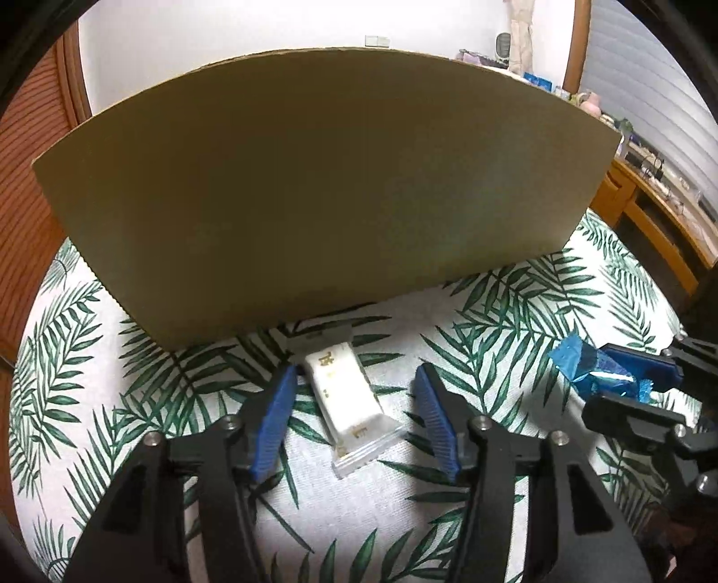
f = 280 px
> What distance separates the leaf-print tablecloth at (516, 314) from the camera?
15.3 cm from the camera.
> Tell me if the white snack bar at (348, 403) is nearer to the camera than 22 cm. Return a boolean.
true
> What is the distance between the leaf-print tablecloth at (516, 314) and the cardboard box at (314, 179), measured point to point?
Best guess: 14.3 cm.
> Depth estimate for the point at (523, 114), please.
Somewhere near 7.5 cm.
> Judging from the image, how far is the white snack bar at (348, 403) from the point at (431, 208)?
approx 8.7 cm
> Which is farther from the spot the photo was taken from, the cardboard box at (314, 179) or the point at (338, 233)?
Looks like the point at (338, 233).
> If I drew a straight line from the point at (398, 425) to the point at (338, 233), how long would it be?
Looks like 8.6 cm.
